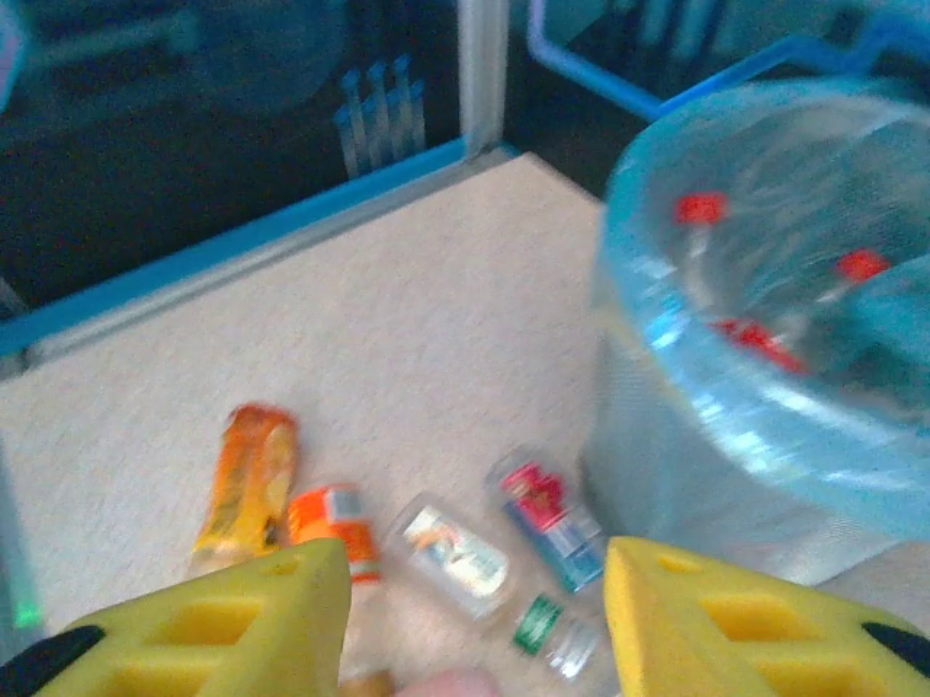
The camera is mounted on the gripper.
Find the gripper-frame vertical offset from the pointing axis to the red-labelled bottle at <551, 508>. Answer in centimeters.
down: 22.0
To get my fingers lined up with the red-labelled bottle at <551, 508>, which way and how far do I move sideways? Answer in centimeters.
right: 6.0
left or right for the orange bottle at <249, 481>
left
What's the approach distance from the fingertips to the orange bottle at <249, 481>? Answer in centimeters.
27.9
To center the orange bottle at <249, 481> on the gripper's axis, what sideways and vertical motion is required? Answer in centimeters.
left: 17.0 / down: 20.8
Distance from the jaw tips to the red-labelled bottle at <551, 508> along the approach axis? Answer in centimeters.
26.2
